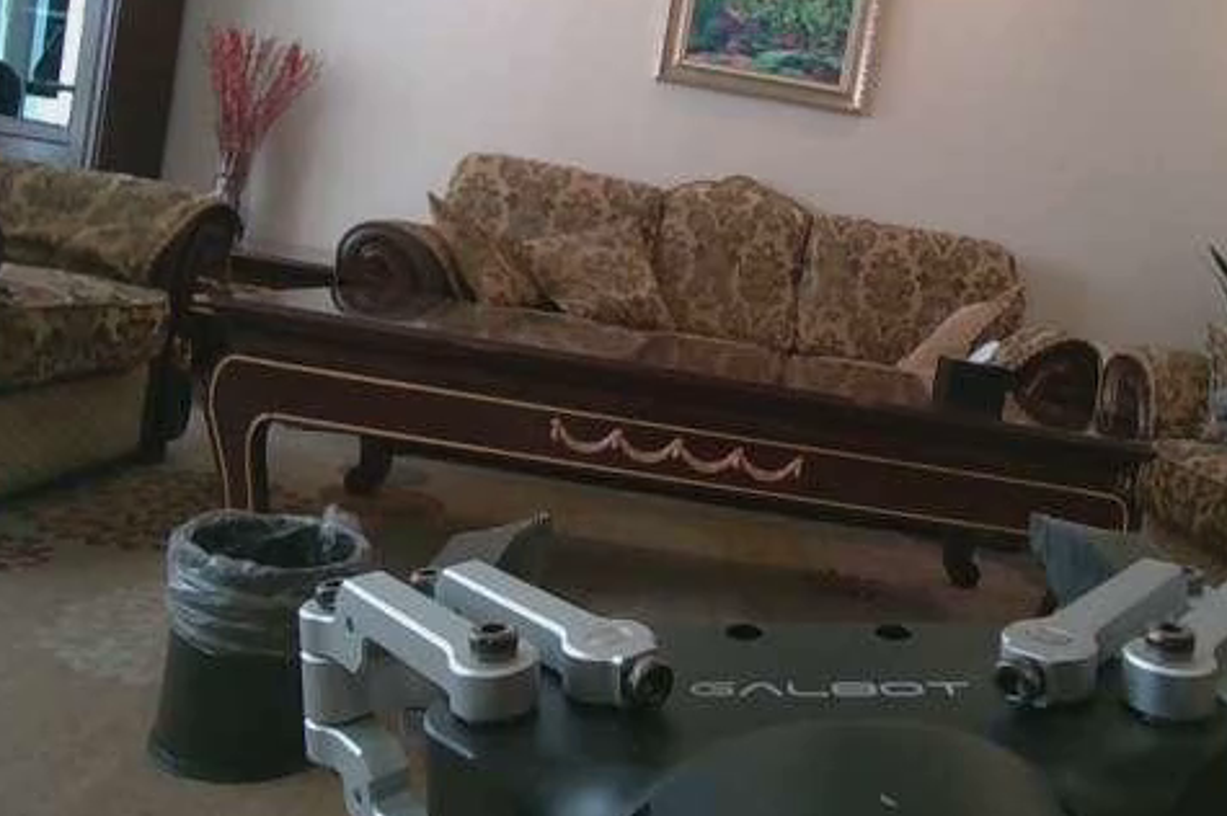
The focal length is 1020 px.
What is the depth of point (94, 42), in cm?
336.8
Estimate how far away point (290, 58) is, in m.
3.736
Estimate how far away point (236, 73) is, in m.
3.570
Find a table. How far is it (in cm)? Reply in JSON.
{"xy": [657, 398], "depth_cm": 180.2}
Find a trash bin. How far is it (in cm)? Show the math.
Location: (241, 641)
Edges: (249, 781), (272, 514)
Size in pixels = √((272 - 249)² + (781 - 514)²) = 268 px
Physical size ≈ 34.0 cm
Depth = focal length × physical size / size in pixels = 1020 × 34.0 / 268 = 129.4 cm
